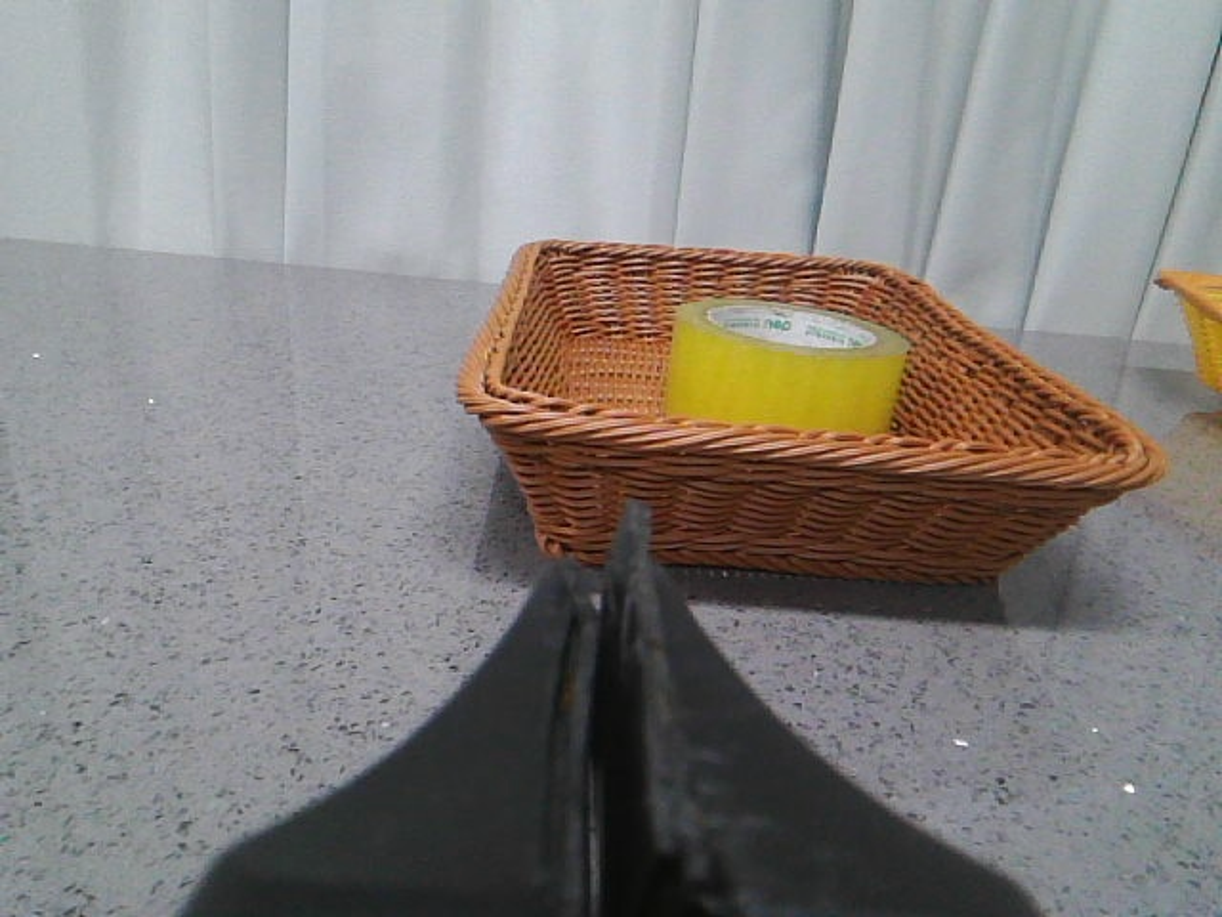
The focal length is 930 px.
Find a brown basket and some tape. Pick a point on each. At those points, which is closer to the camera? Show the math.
Brown basket: pixel (999, 453), depth ~ 29.7 cm
Tape: pixel (753, 362), depth ~ 40.3 cm
Comparison: 29.7 < 40.3
Closer to the camera: brown basket
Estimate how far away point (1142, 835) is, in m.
0.237
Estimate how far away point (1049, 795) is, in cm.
24.8
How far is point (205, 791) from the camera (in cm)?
22.3
